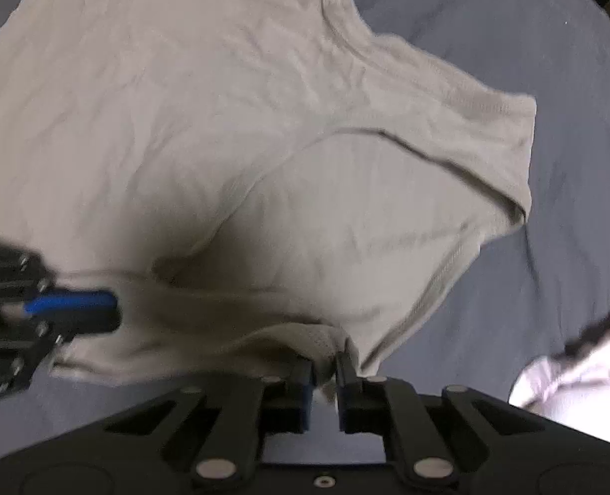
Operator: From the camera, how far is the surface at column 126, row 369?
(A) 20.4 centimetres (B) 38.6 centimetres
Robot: A
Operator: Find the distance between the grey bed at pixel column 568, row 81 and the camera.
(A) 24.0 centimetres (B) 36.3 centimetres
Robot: A
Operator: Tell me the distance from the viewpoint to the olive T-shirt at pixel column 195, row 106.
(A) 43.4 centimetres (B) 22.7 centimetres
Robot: B
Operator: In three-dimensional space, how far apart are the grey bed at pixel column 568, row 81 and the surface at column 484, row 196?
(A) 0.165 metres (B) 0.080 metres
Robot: A
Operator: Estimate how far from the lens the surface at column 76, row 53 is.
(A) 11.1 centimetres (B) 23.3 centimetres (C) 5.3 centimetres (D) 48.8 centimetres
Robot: B
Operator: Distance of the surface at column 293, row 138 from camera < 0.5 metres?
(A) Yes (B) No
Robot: A
